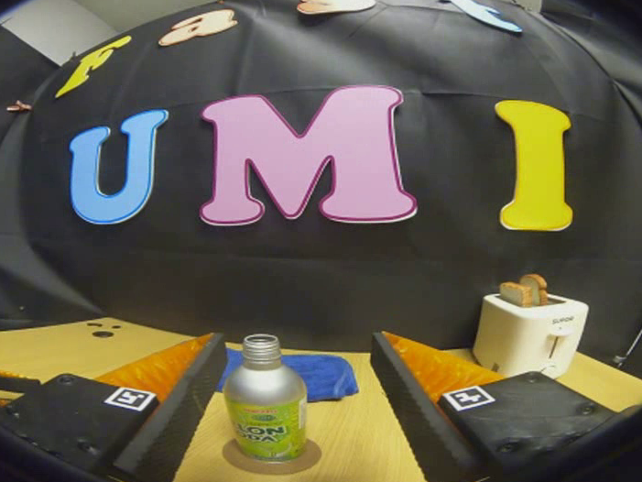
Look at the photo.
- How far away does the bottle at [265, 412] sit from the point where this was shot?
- I'd estimate 17.8 cm.
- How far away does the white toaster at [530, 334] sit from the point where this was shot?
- I'd estimate 30.4 cm.
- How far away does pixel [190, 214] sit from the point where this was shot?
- I'd estimate 49.7 cm.
